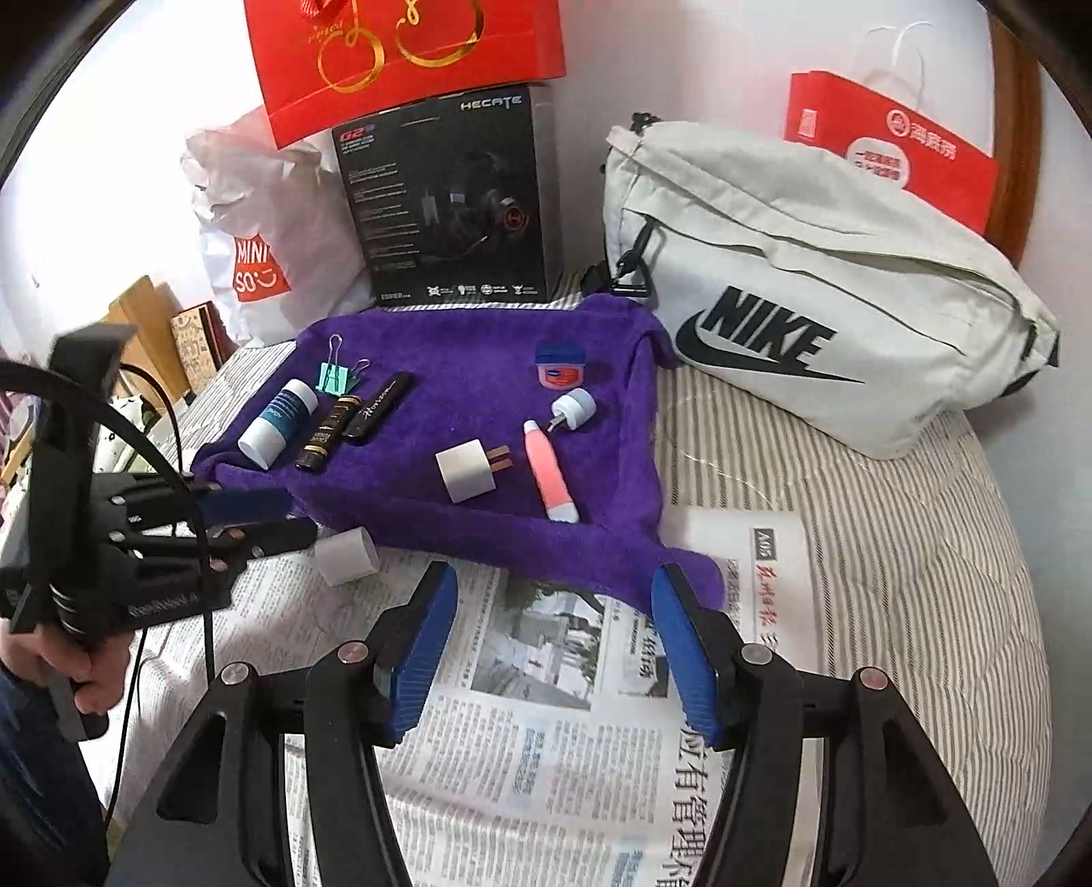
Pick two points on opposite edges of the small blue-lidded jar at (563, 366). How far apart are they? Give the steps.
Real size ≈ 3.5 cm
Opposite edges: (536, 366), (584, 366)
Apparent size = 584 - 536 = 48 px
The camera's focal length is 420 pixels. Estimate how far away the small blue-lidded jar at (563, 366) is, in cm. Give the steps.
Depth = focal length × real size / apparent size = 420 × 3.5 / 48 = 30.6 cm
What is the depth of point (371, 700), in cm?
6.5
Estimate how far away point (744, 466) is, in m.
0.268
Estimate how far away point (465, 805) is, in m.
0.139
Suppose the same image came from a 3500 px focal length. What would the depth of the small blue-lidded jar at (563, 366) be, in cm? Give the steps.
Depth = focal length × real size / apparent size = 3500 × 3.5 / 48 = 255.2 cm
